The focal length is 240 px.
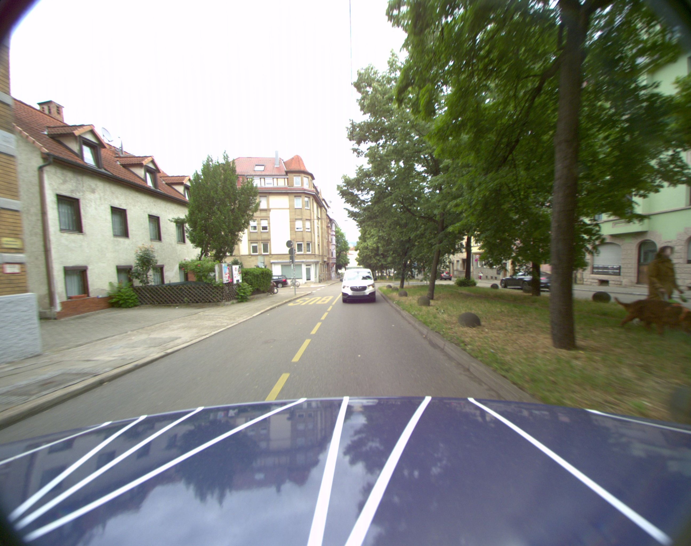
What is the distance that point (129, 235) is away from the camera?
1327 cm

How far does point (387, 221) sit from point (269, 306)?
7415mm

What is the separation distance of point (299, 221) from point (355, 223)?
955 inches

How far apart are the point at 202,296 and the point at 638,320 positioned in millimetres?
15085

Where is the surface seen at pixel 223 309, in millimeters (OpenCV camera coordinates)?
(-6122, 1691, 12006)

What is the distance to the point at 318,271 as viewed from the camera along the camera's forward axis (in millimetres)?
39341

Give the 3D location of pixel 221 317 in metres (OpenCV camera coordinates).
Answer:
(-5.28, 1.75, 10.19)

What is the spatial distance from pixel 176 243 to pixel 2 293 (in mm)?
13246

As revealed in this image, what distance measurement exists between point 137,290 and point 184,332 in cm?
734

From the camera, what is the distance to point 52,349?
627 centimetres

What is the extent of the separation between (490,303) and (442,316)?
4.36 meters

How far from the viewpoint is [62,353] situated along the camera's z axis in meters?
5.77

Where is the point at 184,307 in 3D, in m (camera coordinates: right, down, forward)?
(-8.30, 1.62, 12.38)

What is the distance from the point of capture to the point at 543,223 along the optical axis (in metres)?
5.34

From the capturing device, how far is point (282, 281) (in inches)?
1258

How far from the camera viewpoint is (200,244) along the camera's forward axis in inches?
548

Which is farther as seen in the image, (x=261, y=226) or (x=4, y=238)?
(x=261, y=226)

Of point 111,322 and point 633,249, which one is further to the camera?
point 633,249

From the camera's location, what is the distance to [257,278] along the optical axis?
16.2 metres

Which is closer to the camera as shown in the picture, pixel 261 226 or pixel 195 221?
pixel 195 221

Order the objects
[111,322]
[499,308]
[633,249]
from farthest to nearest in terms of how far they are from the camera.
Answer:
1. [633,249]
2. [111,322]
3. [499,308]

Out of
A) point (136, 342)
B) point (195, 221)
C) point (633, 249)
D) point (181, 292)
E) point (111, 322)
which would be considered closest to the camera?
point (136, 342)

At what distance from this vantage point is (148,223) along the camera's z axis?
14.6 meters
